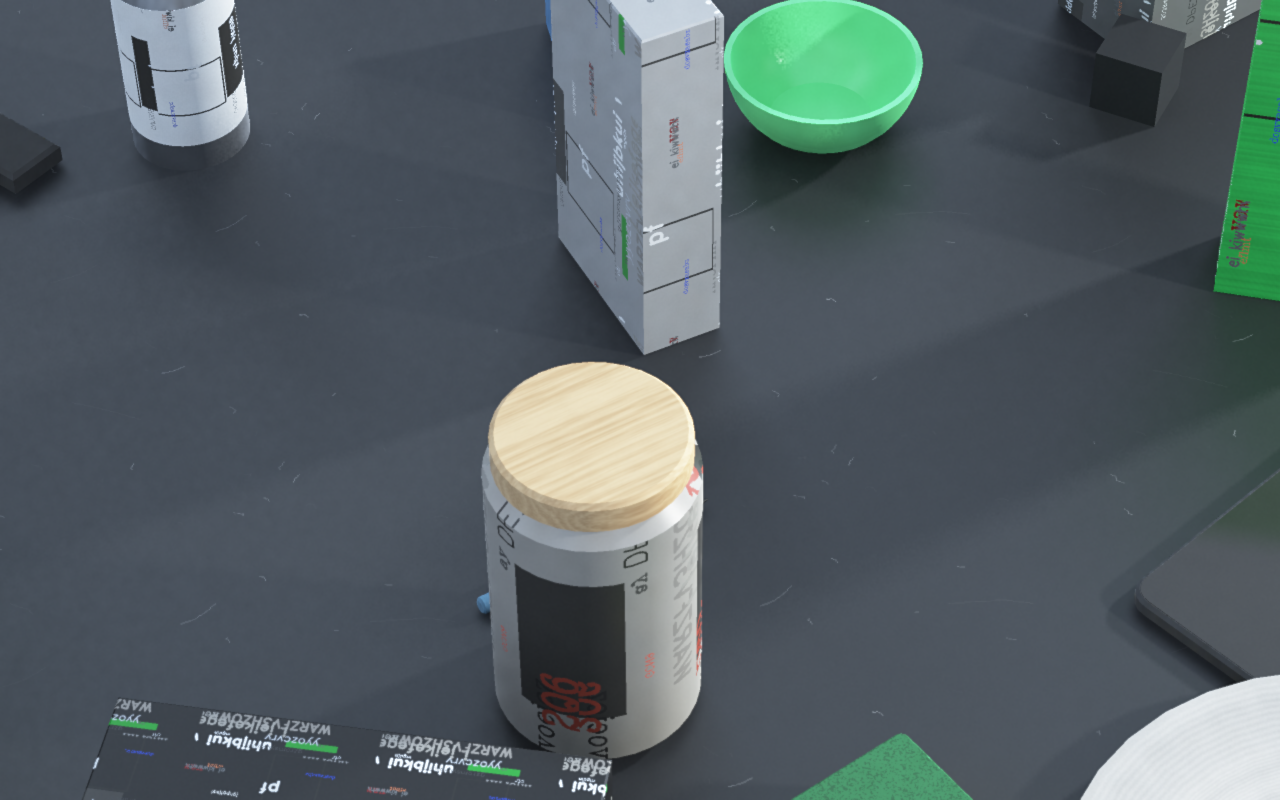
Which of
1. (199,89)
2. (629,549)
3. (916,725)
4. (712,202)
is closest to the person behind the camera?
(629,549)

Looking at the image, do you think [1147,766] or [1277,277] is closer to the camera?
[1147,766]

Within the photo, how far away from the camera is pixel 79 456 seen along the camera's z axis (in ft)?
4.34

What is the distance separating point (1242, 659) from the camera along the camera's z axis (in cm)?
123.0

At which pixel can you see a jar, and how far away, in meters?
(594, 559), 1.118 meters

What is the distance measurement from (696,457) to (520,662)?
0.352 ft

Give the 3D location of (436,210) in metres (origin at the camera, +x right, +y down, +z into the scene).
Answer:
(-0.093, -0.087, 1.430)

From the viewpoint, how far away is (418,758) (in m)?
1.11

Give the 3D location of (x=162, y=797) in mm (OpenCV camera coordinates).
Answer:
(-168, 140, 1101)

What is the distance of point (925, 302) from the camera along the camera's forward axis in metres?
1.39

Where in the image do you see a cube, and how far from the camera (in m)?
(1137, 70), 1.449 m

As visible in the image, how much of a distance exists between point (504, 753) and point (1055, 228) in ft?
1.43

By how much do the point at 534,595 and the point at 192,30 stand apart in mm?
382

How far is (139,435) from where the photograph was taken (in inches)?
52.42

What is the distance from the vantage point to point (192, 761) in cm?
111.2

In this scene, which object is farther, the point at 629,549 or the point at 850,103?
the point at 850,103

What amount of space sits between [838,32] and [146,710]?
0.53 m

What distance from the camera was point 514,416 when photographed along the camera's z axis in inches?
44.66

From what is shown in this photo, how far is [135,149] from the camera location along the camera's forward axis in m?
1.46
